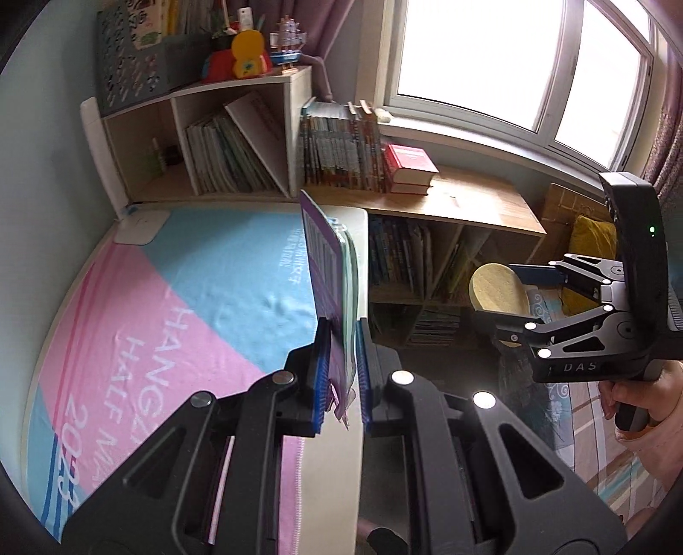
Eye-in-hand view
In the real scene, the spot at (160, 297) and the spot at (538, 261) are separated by 1217 millimetres, point to point.
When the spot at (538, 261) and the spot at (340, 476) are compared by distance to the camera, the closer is the spot at (340, 476).
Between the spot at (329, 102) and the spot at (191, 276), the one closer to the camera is the spot at (191, 276).
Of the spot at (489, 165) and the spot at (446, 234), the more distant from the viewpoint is the spot at (489, 165).
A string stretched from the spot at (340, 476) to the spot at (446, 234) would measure 619 millimetres.
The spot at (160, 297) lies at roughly 378 millimetres from the camera.
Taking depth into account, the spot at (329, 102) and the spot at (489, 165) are 587 millimetres apart.
